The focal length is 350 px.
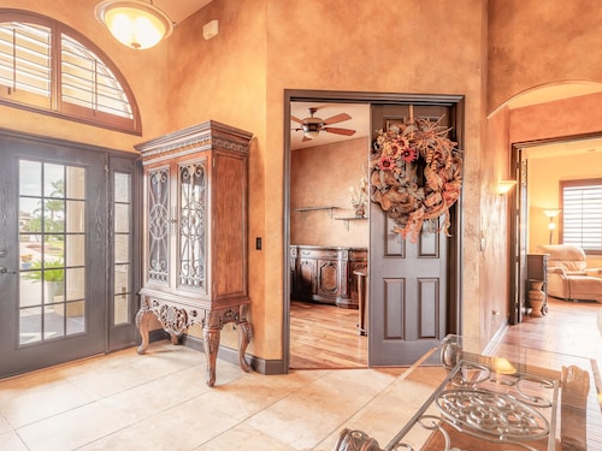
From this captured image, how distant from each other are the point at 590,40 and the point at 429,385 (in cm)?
341

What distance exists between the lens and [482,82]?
350cm

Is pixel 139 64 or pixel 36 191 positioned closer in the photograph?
pixel 36 191

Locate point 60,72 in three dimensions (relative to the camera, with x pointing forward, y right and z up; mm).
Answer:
(3204, -2328, 1479)

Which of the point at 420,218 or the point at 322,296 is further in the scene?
the point at 322,296

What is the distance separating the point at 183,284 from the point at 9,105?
7.20 feet

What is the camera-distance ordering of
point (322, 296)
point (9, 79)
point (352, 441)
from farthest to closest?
1. point (322, 296)
2. point (9, 79)
3. point (352, 441)

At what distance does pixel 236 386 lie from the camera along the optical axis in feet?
9.36

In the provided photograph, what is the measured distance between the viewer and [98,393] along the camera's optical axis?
259 centimetres

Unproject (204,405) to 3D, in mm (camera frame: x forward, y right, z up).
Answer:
(2492, -721, -1332)

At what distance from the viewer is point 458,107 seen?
3481mm

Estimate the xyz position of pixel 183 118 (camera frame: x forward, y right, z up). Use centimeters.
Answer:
(394, -137, 123)

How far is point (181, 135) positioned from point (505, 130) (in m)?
4.48

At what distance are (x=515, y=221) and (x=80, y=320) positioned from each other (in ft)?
19.1

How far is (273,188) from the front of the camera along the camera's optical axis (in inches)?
128

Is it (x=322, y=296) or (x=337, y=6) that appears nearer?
(x=337, y=6)

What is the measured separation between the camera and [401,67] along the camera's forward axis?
11.2 feet

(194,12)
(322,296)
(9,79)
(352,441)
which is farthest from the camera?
(322,296)

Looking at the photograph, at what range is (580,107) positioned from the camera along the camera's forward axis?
511 cm

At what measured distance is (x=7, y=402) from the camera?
2.38 metres

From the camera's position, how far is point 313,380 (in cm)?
302

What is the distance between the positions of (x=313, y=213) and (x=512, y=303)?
3.70 meters

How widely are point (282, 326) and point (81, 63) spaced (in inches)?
131
